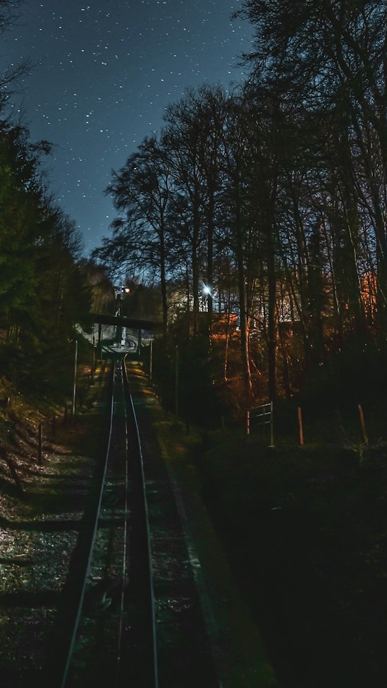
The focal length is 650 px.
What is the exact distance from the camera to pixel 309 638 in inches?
320

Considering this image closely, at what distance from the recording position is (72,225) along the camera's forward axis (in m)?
43.9

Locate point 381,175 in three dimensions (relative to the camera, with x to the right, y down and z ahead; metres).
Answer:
(5.68, -5.15, 20.03)

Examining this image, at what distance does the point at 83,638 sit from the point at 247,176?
68.9 feet

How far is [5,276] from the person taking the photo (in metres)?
16.1

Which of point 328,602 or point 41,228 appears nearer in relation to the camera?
point 328,602

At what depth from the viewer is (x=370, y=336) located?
2097cm

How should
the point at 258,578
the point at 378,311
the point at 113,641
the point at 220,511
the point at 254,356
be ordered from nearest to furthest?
1. the point at 113,641
2. the point at 258,578
3. the point at 220,511
4. the point at 378,311
5. the point at 254,356

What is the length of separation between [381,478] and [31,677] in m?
6.95

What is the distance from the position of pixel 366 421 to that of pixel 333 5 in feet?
35.3

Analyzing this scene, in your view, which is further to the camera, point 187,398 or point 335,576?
point 187,398

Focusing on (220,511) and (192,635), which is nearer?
(192,635)

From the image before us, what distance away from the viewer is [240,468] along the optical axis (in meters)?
17.5

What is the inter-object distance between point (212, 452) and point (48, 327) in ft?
25.4

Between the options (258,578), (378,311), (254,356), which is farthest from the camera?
(254,356)

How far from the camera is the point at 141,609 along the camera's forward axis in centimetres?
910

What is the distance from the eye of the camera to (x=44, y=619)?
845 centimetres

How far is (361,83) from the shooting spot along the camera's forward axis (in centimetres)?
1275

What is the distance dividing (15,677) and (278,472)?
8999 mm

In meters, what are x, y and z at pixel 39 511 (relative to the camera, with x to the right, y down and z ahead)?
(-3.34, 3.61, 13.87)

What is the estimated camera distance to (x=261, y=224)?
22928 millimetres

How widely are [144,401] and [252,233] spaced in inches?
629

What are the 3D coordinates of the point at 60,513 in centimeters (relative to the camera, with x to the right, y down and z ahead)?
(-289, 366, 1393)
